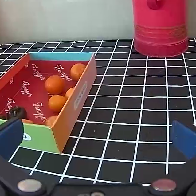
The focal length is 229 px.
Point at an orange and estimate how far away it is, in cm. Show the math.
Pixel: (54, 85)
Edges: (47, 92), (62, 78)
Span in pixels = √((62 − 47)² + (92 − 78)²) = 21 px
Physical span ≈ 4.1 cm
Distance = focal length × physical span / span in pixels = 229 × 4.1 / 21 = 44.7 cm
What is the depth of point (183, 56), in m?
0.542
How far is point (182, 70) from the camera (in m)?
0.485
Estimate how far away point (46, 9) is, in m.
0.726
